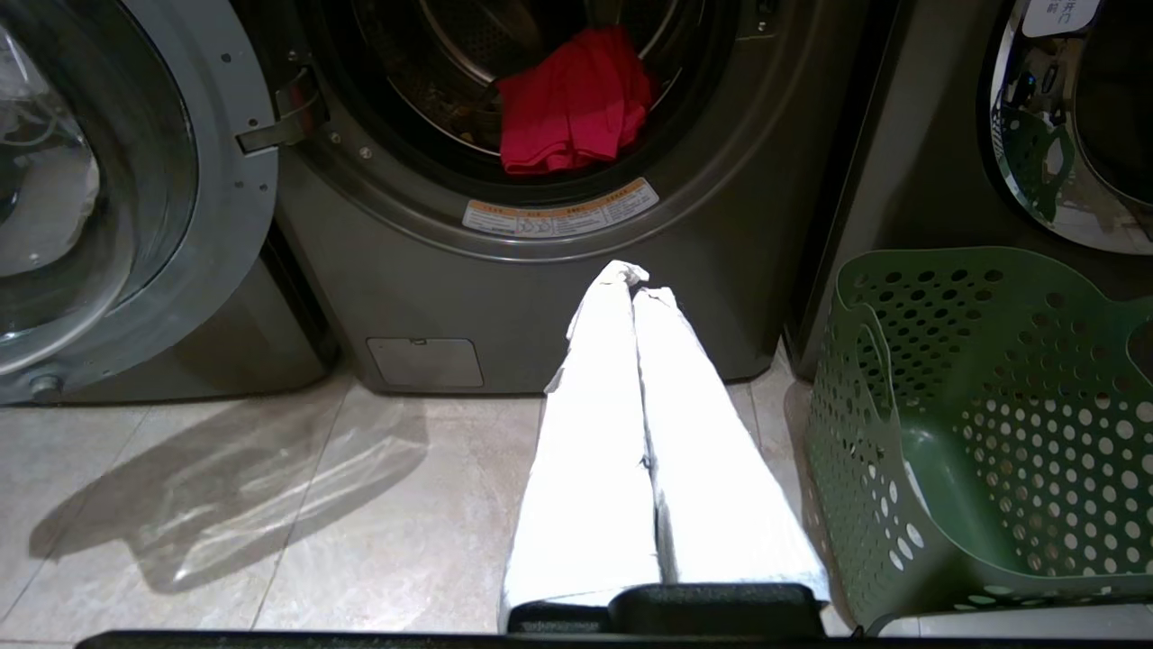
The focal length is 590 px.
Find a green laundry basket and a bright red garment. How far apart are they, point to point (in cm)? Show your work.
Green laundry basket: pixel (990, 424), depth ≈ 76.6 cm
Bright red garment: pixel (573, 99), depth ≈ 74.2 cm
Difference across the image ≈ 69.0 cm
Depth difference = 76.6 - 74.2 = 2.4 cm
Distance = √(difference across the image² + depth difference²) = √(69.0² + 2.4²) = 69.0 cm
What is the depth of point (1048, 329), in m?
0.676
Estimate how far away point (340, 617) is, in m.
0.741
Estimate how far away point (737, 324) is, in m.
0.848
